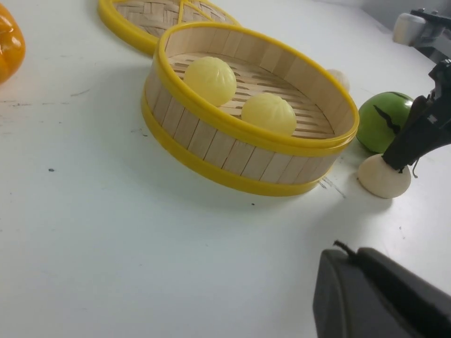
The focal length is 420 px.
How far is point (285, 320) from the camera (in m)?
0.30
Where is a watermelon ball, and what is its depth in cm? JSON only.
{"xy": [384, 111], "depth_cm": 48.5}
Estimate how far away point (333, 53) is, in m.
0.79
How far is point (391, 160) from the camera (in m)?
0.43
